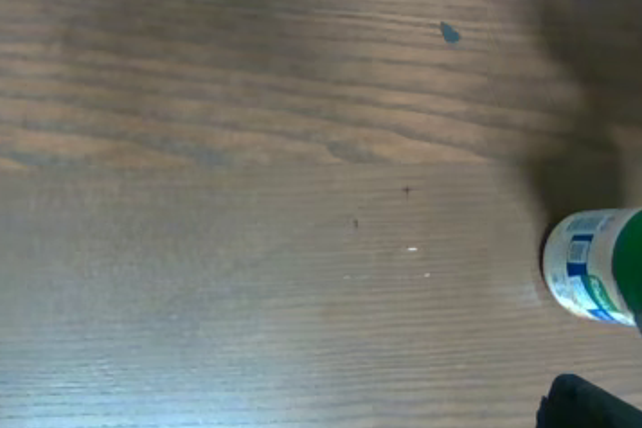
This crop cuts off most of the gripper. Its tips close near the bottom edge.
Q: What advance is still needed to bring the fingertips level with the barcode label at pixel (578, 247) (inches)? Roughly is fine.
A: ~9 in
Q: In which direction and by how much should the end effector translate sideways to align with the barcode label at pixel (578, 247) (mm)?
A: 182 mm to the right
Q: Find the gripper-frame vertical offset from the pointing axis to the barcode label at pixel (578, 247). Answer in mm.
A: 98 mm down
